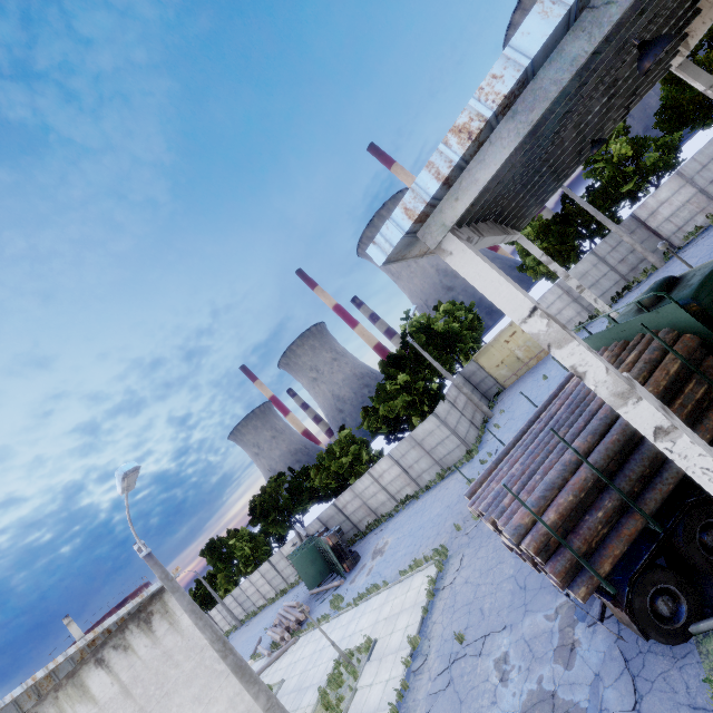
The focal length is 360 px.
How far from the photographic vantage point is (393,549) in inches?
874

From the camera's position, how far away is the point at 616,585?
6742 mm

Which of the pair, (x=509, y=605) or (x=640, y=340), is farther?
(x=509, y=605)

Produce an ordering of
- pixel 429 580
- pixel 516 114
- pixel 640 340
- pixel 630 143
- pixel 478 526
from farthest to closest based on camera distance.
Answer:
pixel 630 143
pixel 478 526
pixel 429 580
pixel 640 340
pixel 516 114

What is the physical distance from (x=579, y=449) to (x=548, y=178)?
9.32 meters

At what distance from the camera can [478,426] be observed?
88.2 feet

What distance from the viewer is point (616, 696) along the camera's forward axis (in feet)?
21.7

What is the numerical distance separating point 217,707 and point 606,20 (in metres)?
19.2

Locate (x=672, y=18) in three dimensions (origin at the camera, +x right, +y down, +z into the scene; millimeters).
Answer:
(7171, -7676, 8094)

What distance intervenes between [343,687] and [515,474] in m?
13.0

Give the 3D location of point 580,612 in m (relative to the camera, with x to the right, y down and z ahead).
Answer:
(5.35, 6.10, 8.50)

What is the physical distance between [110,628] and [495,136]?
57.7 ft

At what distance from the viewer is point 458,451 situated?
25.2 meters

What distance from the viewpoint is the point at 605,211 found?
25875 millimetres

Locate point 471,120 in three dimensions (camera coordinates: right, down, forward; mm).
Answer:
(1120, -2289, 3463)

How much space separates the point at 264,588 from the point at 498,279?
4871 cm

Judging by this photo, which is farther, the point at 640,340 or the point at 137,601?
the point at 137,601

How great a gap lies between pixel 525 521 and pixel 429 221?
5752 millimetres

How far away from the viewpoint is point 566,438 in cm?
746

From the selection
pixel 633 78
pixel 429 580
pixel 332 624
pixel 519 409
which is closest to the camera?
pixel 633 78

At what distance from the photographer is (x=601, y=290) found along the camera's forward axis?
84.6ft

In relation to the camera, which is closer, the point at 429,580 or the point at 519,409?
the point at 429,580

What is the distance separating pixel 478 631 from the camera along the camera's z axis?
10.8 m
